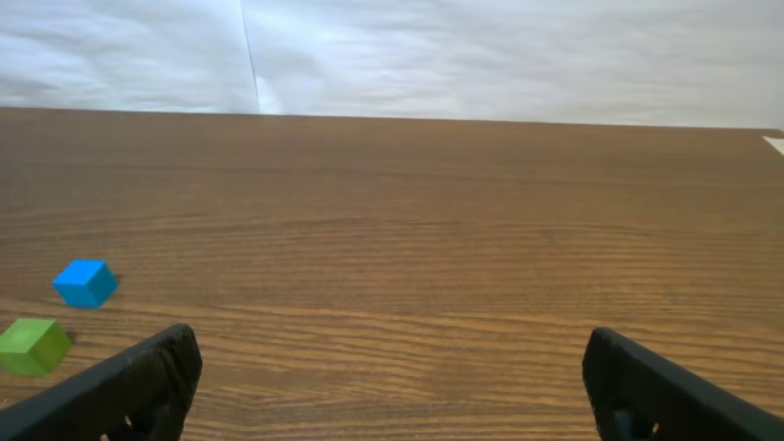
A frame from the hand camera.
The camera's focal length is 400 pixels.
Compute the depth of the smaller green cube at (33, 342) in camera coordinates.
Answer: about 0.258 metres
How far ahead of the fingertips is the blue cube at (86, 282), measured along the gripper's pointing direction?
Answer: about 0.167 metres
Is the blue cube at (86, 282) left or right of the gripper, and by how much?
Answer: left by 0.233 metres
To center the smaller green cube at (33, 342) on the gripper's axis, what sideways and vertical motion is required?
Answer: left by 0.233 metres, then down by 0.116 metres
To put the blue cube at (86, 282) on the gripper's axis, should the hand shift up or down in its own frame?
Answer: down
